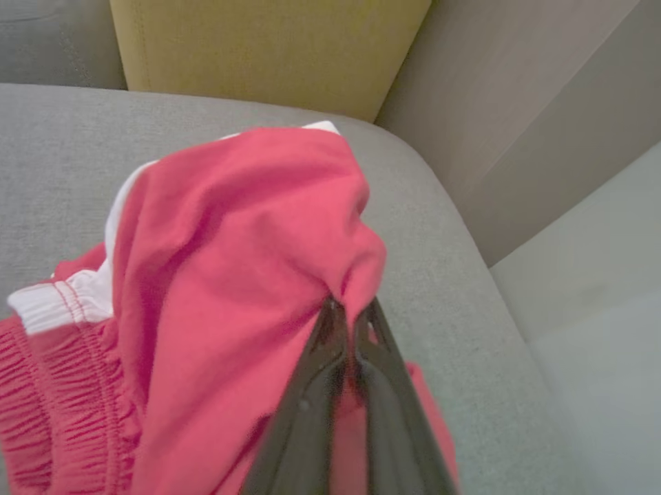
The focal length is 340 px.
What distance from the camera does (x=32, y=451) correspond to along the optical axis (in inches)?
4.61

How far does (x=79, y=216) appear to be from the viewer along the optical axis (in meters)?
0.190

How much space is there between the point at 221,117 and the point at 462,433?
0.280 m

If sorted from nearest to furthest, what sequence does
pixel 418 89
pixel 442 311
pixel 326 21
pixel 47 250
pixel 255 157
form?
1. pixel 255 157
2. pixel 47 250
3. pixel 442 311
4. pixel 326 21
5. pixel 418 89

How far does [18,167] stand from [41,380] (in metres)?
0.139

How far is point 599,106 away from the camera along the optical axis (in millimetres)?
274

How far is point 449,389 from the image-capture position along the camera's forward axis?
192 millimetres

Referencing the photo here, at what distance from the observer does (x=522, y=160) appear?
321mm

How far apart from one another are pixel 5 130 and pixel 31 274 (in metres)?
0.113

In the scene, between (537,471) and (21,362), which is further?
(537,471)

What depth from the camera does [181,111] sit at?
10.69 inches

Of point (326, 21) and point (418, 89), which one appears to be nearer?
point (326, 21)

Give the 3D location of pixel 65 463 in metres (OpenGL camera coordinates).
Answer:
(-0.093, -0.076, -0.113)

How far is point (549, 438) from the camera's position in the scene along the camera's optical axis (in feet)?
0.622

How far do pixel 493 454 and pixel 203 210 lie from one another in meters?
0.194

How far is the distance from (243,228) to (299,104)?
344 mm

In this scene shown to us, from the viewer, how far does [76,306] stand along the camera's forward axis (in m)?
0.134

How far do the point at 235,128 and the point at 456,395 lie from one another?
0.249m

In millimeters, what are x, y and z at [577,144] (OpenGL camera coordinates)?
(224, 94, -303)

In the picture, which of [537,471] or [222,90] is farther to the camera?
[222,90]

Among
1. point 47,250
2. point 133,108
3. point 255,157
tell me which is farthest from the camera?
point 133,108

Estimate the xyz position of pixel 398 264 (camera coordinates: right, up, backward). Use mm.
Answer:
(48, -12, -237)

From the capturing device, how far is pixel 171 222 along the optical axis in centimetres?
11.4
